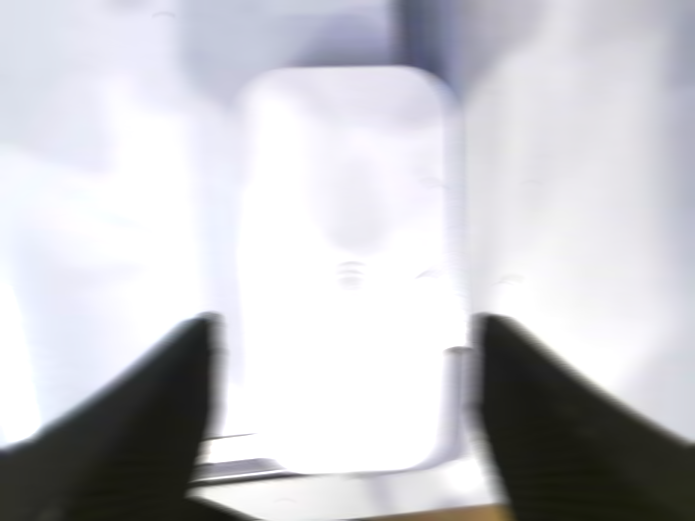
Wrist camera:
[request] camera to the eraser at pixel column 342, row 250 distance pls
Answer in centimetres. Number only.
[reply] 15.3
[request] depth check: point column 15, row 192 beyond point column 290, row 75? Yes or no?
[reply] yes
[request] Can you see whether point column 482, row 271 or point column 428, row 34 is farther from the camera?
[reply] point column 482, row 271
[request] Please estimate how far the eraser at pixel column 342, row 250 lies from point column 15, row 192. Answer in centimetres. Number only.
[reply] 11.1
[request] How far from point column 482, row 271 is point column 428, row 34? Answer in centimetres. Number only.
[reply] 8.9
